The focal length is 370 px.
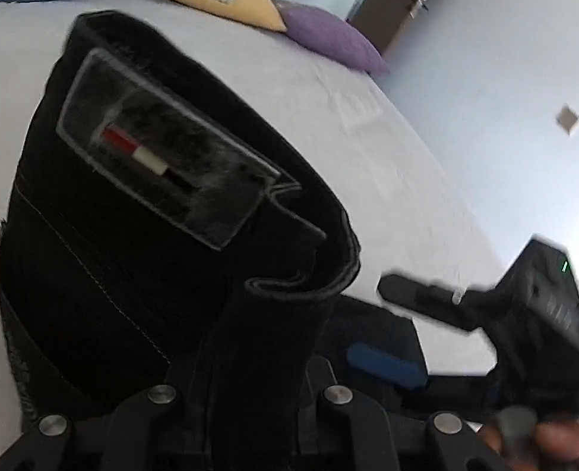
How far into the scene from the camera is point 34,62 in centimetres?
40.7

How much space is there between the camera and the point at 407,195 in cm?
64.4

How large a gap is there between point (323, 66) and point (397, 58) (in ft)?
4.167

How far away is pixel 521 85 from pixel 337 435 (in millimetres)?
1786

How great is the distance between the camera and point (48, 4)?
0.547m

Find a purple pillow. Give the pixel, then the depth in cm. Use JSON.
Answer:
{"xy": [331, 37], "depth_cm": 103.0}

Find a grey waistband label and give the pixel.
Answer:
(164,156)

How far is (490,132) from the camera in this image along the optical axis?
1474 mm

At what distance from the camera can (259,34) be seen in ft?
3.083

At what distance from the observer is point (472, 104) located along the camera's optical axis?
5.100 feet

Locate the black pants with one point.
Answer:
(153,234)

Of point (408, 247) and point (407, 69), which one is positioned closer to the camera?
point (408, 247)

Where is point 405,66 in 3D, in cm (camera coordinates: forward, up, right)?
(192.5, 98.2, 71.1)

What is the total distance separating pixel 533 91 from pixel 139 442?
178.9 centimetres

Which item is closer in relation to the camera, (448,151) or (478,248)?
(478,248)

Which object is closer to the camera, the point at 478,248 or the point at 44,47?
the point at 44,47

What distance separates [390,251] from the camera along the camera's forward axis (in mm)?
502

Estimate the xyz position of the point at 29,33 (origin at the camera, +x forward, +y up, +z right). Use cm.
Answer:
(44.9, 36.1, -45.0)

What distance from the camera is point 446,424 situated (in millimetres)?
68

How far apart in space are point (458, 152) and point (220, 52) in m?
1.349
